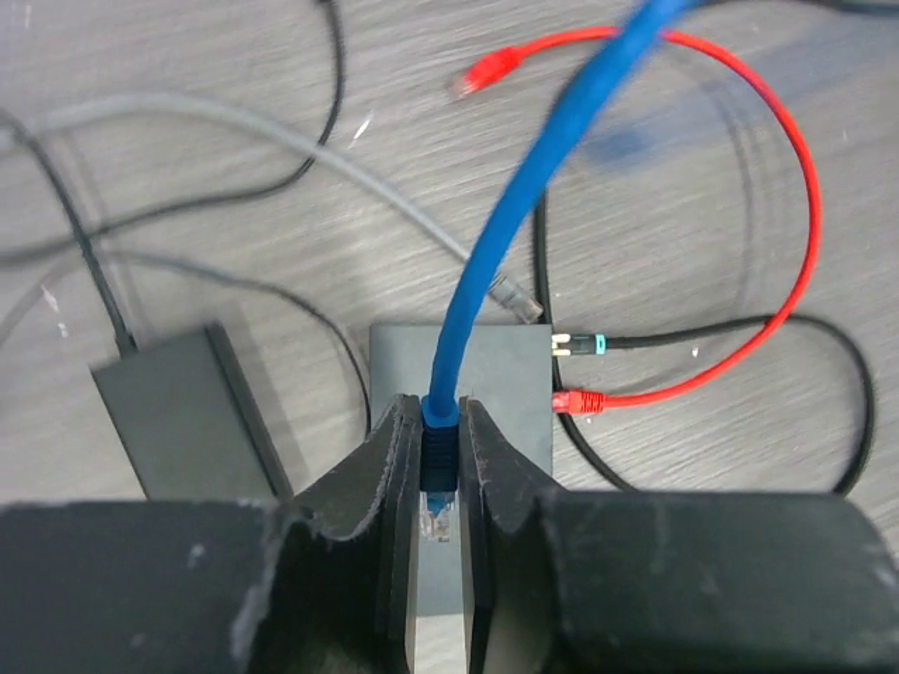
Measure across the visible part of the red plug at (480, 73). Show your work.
Physical span ≈ 4.4 cm
Opposite edges: (452, 88), (522, 53)
Apparent span = sqrt((522 - 452)^2 + (88 - 53)^2) = 78 px
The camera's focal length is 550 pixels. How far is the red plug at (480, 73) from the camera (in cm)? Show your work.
Depth = focal length * physical span / apparent span = 550 * 4.4 / 78 = 31.0 cm
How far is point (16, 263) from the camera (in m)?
0.281
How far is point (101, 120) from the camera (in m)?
0.285
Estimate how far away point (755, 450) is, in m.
0.351
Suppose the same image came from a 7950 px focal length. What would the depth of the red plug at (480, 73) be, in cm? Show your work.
Depth = focal length * physical span / apparent span = 7950 * 4.4 / 78 = 448.5 cm
